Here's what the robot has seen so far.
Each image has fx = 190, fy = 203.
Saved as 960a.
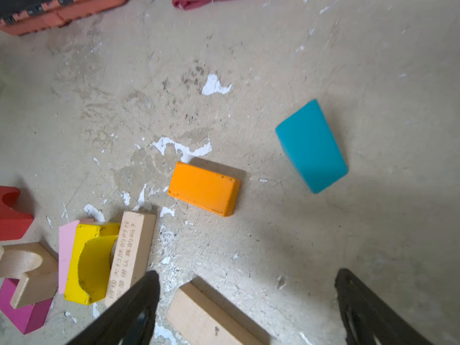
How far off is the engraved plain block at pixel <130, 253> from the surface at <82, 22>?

Roughly 0.319 meters.

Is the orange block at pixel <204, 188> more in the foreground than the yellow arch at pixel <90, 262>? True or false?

True.

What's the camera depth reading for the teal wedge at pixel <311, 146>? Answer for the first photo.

Roughly 0.120 meters.

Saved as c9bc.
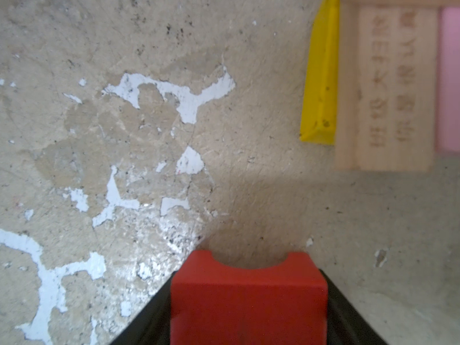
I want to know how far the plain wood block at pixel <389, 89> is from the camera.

Roughly 0.054 meters.

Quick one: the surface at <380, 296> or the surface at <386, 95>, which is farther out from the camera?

The surface at <380, 296>.

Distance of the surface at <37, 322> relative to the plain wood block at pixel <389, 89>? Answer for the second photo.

Roughly 0.193 meters.

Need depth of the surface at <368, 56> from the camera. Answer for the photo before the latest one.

Roughly 0.140 meters.

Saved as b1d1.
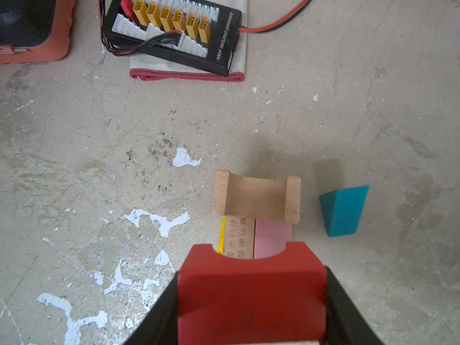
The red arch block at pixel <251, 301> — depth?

Roughly 0.075 meters.

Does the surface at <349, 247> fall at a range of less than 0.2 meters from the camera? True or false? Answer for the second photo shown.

True.

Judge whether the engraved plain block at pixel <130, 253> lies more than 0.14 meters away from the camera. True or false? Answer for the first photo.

True.

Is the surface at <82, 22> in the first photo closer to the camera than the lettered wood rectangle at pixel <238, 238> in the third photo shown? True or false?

False.

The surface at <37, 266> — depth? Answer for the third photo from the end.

Roughly 0.222 meters.

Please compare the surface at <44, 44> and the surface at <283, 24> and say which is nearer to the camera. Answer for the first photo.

The surface at <283, 24>.

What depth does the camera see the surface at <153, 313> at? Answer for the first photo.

Roughly 0.095 meters.

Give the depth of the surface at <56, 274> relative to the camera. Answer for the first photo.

Roughly 0.218 meters.

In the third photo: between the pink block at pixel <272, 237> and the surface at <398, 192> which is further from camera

The surface at <398, 192>.

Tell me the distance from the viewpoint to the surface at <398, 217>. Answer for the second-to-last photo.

Roughly 0.094 meters.

